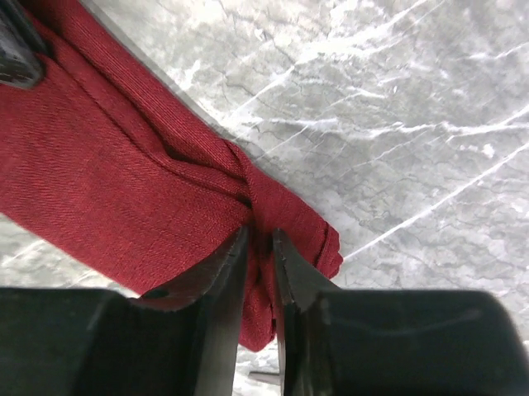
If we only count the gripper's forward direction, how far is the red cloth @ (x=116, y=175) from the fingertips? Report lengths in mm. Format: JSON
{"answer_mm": 10}

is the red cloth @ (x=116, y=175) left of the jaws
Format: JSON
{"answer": true}

